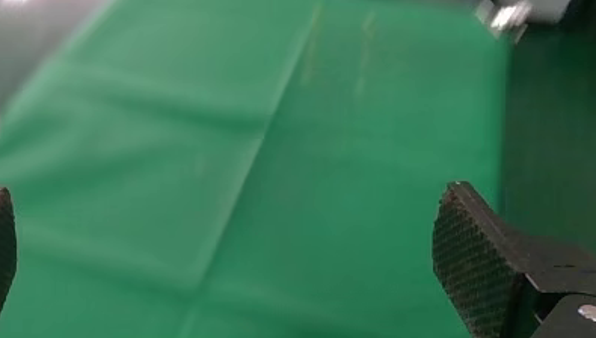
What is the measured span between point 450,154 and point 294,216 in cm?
21.3

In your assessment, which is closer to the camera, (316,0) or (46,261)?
(46,261)

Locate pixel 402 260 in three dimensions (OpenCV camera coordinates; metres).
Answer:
(0.098, 0.089, 0.669)

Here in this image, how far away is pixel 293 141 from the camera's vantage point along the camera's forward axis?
0.771 m

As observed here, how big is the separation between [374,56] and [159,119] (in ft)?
1.054

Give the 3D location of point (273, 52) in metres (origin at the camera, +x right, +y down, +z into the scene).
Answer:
(-0.036, -0.158, 0.894)

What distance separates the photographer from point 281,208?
2.275 feet

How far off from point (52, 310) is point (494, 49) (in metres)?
0.701

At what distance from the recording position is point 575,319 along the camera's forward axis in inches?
4.47

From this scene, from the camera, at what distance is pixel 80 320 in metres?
0.559

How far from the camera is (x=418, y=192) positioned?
739 mm

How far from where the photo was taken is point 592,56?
186.5 centimetres

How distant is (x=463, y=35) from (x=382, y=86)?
7.57 inches

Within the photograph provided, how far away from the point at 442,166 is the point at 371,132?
0.294 ft

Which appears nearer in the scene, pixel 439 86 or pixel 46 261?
pixel 46 261

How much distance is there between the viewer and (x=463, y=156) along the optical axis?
0.792m

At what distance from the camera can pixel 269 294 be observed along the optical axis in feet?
2.018

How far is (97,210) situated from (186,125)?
6.47 inches

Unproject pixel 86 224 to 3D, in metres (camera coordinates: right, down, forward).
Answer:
(-0.212, 0.056, 0.635)

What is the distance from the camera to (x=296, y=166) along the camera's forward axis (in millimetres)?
741
